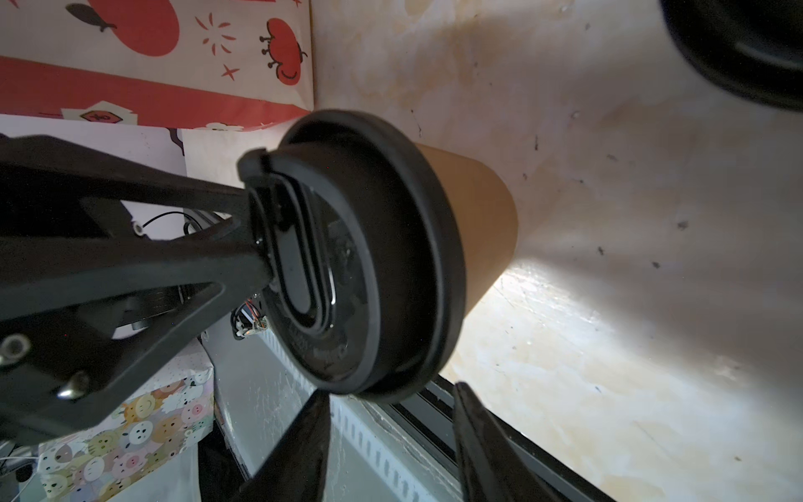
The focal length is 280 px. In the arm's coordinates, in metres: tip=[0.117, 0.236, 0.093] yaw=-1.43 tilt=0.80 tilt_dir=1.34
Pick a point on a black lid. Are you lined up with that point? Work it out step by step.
Black lid: pixel (355, 229)
Where the gripper would land if lowered vertically: (502, 316)
Offset right in the image ≈ 0.007 m (measured parallel to the ground, though from here the point appears left of the landing spot)
Offset up in the image ≈ 0.059 m
Image right, in the arm's axes = (cos(yaw), sin(yaw)) = (cos(-1.43), sin(-1.43)) = (0.140, -0.990)
Image up, in the arm's axes = (-sin(yaw), cos(yaw)) = (0.990, 0.140)
Move = offset right * image right + offset up * image up = 0.007 * (0.140, -0.990) + 0.059 * (0.990, 0.140) = (0.059, 0.001) m
New position = tip + move = (0.117, 0.236) + (0.059, 0.001) = (0.176, 0.237) m
Distance to move = sqrt(0.059^2 + 0.001^2) = 0.059 m
Lined up (within 0.02 m)? 0.059 >= 0.02, so no
